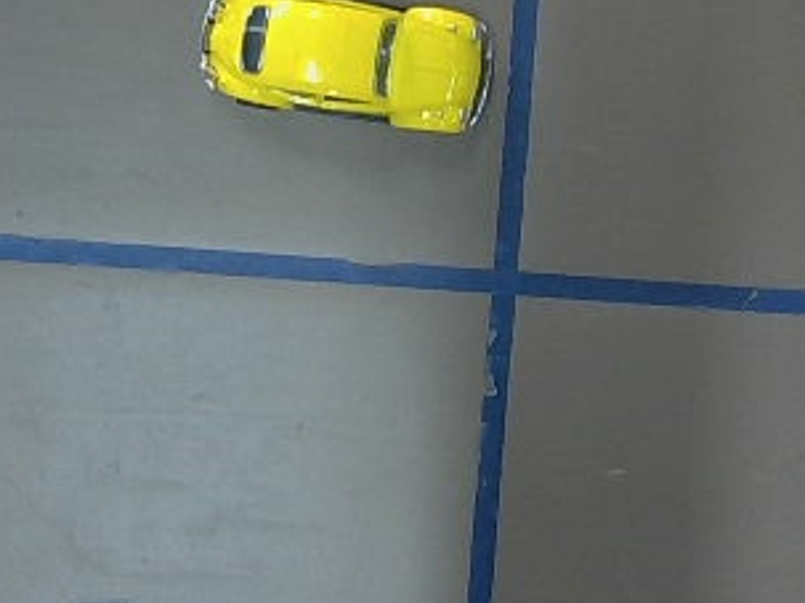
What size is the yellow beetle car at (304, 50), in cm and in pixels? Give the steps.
True size: about 11.6 cm
Endpoints: (202, 36), (491, 78)
Size in the image = sqrt((491 - 202)^2 + (78 - 36)^2) = 292 px
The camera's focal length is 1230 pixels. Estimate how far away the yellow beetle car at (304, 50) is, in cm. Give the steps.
Distance = focal length * true size / size in the image = 1230 * 11.6 / 292 = 48.9 cm
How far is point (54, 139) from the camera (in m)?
0.51
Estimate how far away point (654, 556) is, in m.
0.51
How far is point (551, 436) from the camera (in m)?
0.51
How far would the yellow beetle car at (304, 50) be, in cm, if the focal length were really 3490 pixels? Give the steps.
Distance = focal length * true size / size in the image = 3490 * 11.6 / 292 = 138.6 cm
